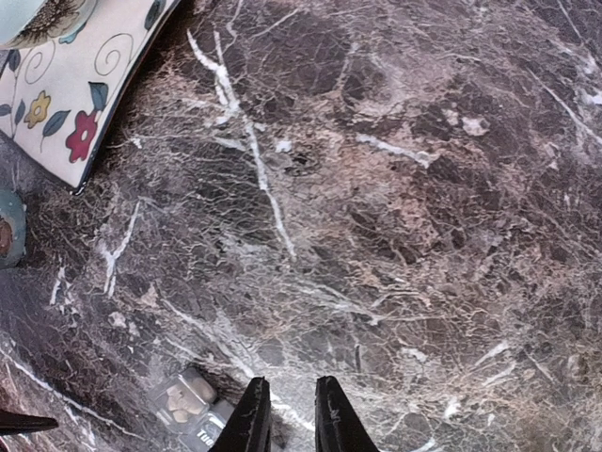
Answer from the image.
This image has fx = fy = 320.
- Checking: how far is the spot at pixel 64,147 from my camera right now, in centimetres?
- The spot at pixel 64,147 sits about 19.2 cm away.
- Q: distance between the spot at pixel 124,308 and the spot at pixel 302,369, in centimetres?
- About 12.4 cm.
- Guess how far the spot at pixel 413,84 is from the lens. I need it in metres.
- Somewhere near 0.161 m.
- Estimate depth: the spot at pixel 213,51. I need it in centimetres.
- Around 18.4 cm.
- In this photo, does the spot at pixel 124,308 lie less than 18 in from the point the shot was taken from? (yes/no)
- yes
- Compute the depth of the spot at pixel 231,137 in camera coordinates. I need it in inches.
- That's 7.1 in.
